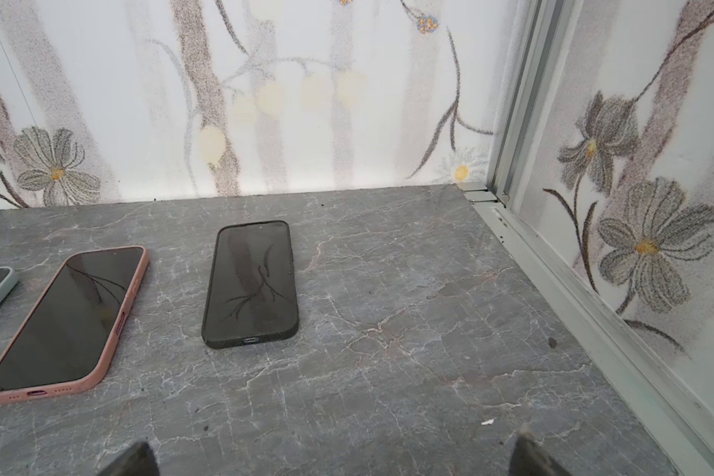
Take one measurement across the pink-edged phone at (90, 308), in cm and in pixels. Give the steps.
True size: about 14.8 cm
Opposite edges: (31, 399), (131, 246)
Apparent size = sqrt((131 - 31)^2 + (399 - 246)^2) = 183 px
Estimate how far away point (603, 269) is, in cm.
35.9
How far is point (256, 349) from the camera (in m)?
0.264
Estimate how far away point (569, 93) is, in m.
0.390
